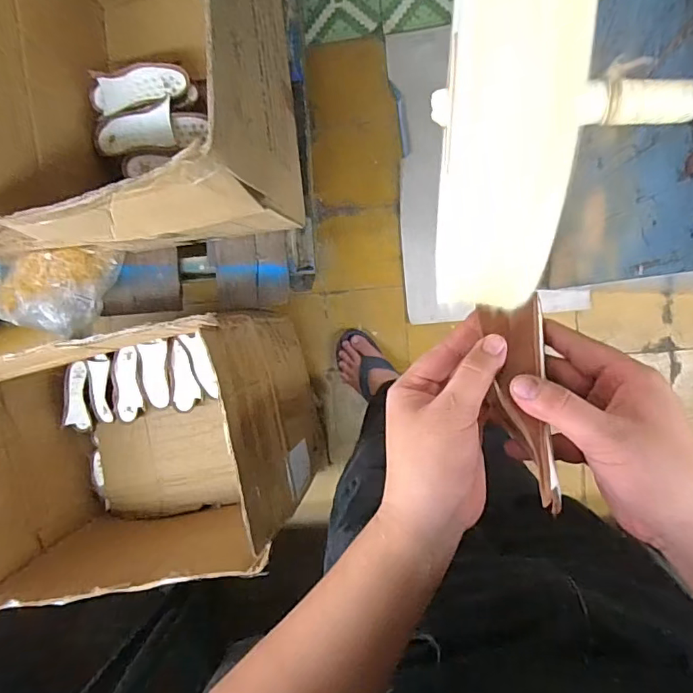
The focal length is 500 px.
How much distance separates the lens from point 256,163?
2.336ft

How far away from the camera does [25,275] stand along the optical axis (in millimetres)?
1074

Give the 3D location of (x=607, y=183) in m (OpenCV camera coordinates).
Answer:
(0.428, -0.268, 0.822)

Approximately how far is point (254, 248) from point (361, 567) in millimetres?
779

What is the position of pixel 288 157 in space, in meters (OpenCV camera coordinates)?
(-0.105, -0.338, 0.896)

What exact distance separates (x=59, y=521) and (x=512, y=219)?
4.381 feet

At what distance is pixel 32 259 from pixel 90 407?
41.2cm

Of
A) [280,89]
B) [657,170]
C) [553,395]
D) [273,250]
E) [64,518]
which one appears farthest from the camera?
[64,518]

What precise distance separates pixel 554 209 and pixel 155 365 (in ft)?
3.819

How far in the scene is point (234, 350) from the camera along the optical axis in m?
0.912

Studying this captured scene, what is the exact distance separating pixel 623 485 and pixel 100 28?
3.848 feet

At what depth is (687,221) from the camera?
572 millimetres

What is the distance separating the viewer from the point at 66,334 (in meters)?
1.025

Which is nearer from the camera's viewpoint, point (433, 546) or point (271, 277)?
point (433, 546)

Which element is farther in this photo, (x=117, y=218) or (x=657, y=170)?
(x=117, y=218)

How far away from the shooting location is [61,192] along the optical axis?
2.942ft

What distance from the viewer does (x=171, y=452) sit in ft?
4.266

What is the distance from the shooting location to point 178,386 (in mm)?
1257

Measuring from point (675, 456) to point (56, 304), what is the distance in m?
1.088

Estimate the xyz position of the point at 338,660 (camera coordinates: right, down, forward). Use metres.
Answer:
(-0.005, 0.200, 0.319)

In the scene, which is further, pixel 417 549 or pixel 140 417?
pixel 140 417

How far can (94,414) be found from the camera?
130.7cm

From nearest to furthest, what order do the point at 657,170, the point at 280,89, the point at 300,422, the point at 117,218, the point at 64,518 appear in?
the point at 657,170 < the point at 117,218 < the point at 280,89 < the point at 300,422 < the point at 64,518
